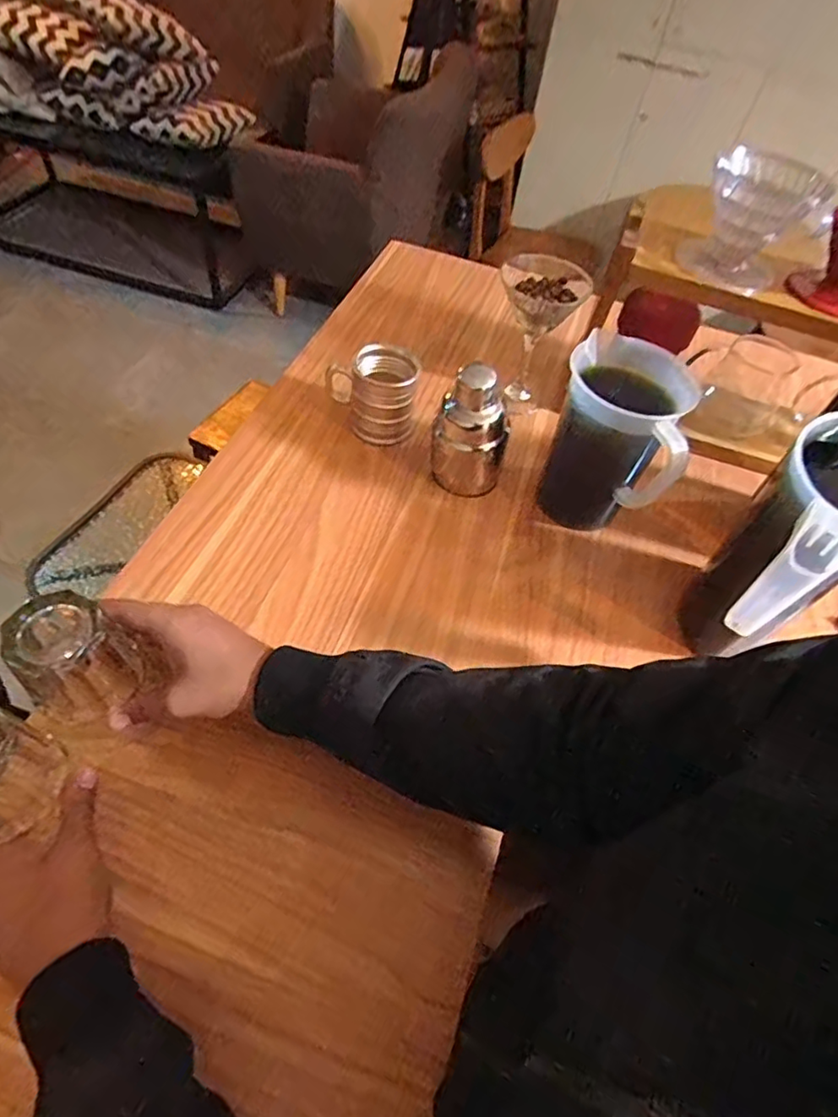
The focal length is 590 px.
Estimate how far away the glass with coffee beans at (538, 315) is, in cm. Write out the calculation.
Endpoints: (522, 254), (527, 407)
Physical span ≈ 18.5 cm
Span in pixels = sqrt((527 - 522)^2 + (407 - 254)^2) = 153 px
Depth = focal length * physical span / span in pixels = 590 * 18.5 / 153 = 71.3 cm
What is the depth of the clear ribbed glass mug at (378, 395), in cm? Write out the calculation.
Endpoints: (373, 343), (373, 445)
Physical span ≈ 11.8 cm
Span in pixels = 445 - 343 = 102 px
Depth = focal length * physical span / span in pixels = 590 * 11.8 / 102 = 68.3 cm
